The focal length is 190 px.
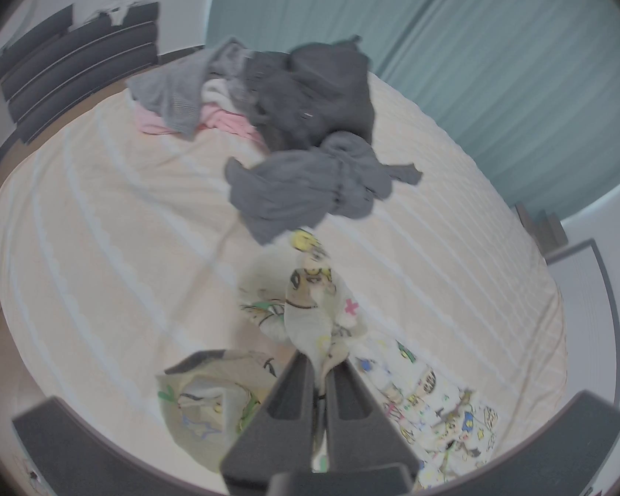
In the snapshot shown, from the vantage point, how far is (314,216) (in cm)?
20.5

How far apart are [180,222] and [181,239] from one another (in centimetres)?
2.1

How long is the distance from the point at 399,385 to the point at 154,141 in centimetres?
50.0

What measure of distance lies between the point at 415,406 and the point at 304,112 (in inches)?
16.24

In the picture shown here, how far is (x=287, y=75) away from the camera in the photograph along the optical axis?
0.595ft

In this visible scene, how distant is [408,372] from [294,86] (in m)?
0.401

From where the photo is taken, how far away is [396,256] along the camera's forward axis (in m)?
0.290

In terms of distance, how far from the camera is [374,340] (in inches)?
8.71

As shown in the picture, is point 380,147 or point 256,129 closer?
point 256,129

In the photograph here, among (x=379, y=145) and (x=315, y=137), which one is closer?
(x=315, y=137)

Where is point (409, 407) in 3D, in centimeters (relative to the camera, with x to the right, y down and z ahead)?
(13.2, 21.7, 19.3)

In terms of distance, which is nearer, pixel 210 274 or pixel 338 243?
pixel 210 274

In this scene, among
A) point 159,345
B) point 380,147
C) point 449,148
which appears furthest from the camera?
point 449,148

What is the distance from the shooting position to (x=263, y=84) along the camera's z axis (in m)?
0.179

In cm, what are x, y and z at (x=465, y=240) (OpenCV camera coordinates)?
(39.5, -1.7, 39.8)

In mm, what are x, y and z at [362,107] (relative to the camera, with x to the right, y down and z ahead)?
(74, -205, 233)

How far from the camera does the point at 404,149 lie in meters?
0.463

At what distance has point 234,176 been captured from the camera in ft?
0.563

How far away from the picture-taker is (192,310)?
0.171 meters

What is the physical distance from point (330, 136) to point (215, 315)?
26.3cm

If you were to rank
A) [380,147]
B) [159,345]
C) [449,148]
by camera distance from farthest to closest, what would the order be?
[449,148]
[380,147]
[159,345]

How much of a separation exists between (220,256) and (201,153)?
0.533ft

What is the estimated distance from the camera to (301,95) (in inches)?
7.60
